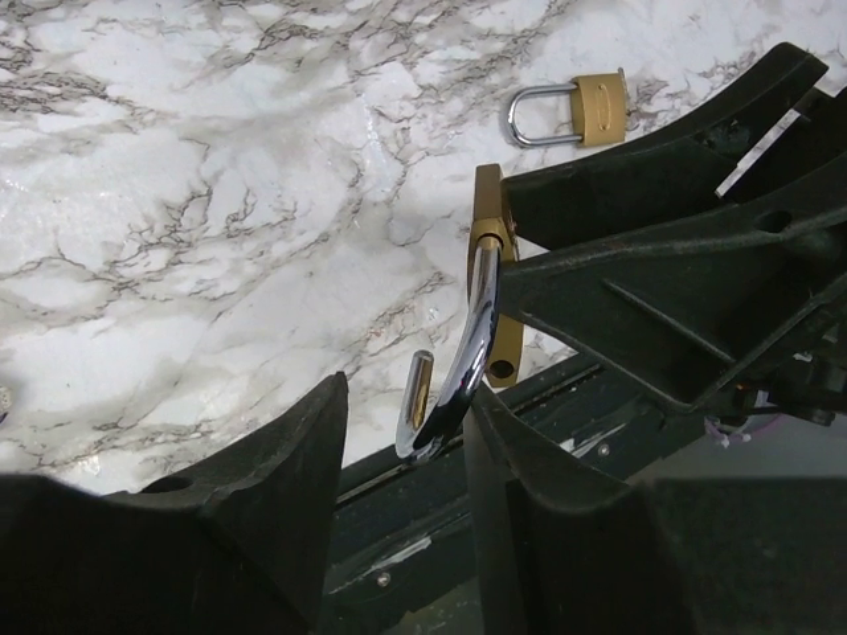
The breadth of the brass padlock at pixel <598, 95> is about 4.7cm.
